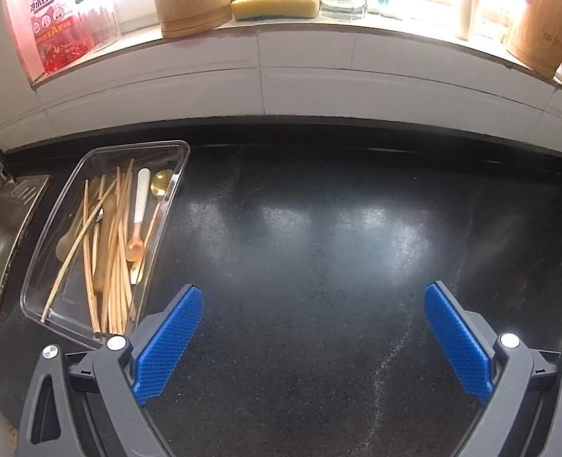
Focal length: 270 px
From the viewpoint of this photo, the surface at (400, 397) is 19.9 cm away.
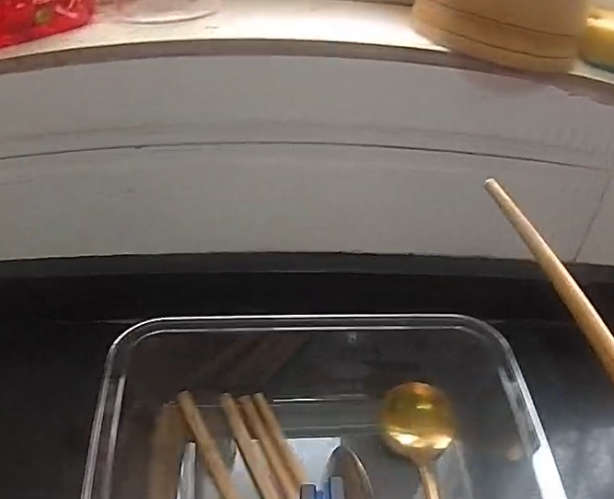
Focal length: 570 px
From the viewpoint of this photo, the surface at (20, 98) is 26.6 cm away.
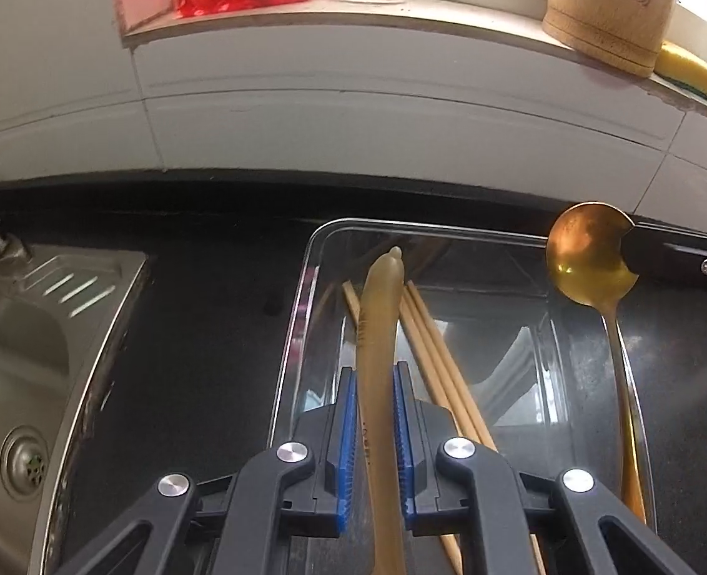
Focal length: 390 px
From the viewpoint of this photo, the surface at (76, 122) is 26.9 cm away.
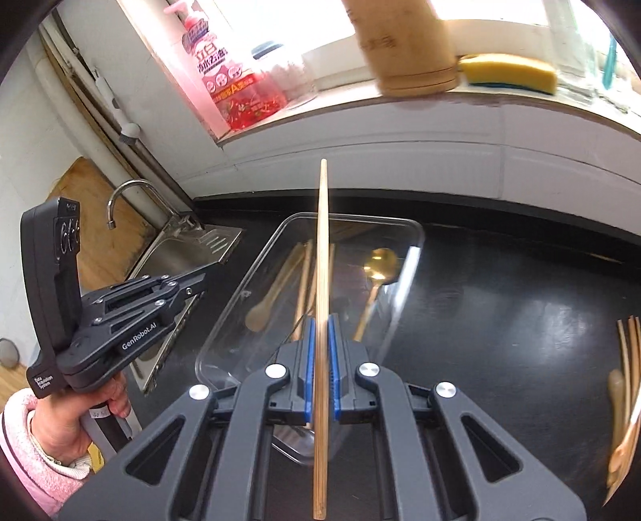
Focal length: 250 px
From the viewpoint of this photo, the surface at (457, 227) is 28.3 cm away.
